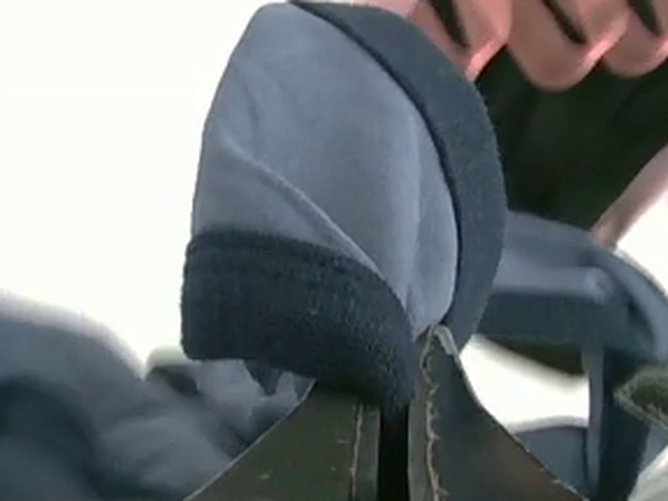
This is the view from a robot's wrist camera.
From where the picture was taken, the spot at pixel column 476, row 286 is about 14.9 cm away.
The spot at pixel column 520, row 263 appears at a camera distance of 27.0 cm.
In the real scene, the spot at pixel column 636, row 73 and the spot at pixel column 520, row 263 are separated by 45.1 cm, point to point.
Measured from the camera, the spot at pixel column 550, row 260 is 27.2 cm away.
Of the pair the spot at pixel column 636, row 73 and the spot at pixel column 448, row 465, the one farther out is the spot at pixel column 636, row 73.
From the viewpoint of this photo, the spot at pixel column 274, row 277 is 11.9 cm away.
